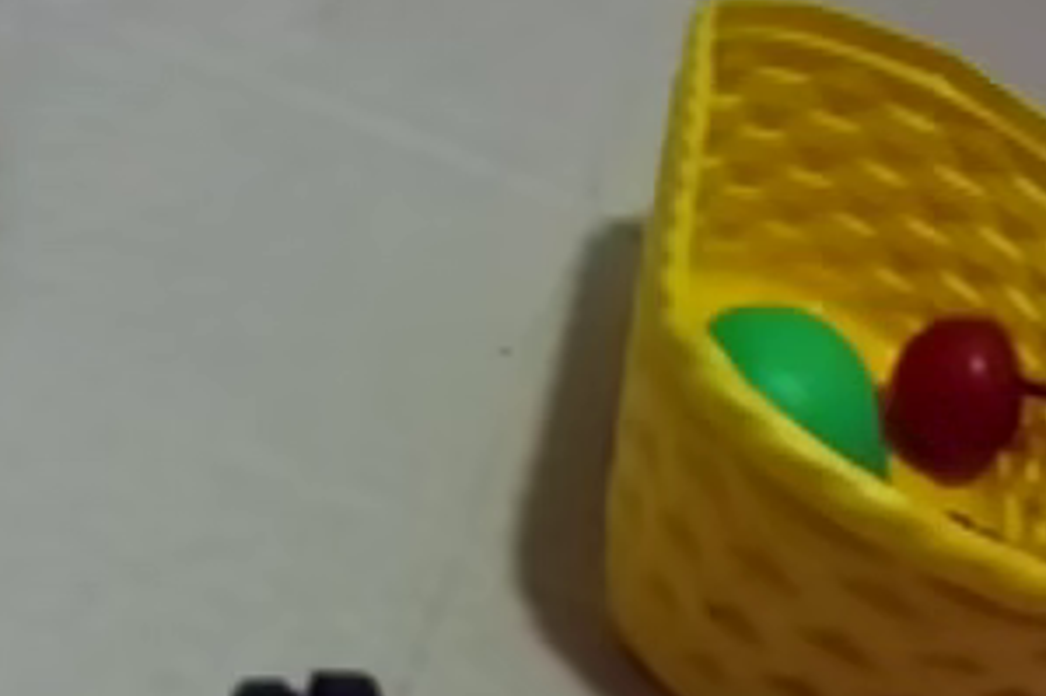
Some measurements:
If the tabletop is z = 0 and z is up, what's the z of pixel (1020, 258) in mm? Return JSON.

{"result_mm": 60}

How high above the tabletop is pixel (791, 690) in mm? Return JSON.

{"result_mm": 35}

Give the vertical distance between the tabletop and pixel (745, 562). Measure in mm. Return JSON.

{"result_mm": 66}

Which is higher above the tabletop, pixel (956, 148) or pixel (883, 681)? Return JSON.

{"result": "pixel (956, 148)"}

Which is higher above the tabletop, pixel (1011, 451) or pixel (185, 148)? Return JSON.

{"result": "pixel (1011, 451)"}

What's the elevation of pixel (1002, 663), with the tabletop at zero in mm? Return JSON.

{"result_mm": 75}

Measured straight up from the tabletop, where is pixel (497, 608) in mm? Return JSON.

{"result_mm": 0}

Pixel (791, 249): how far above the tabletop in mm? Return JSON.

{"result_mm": 23}

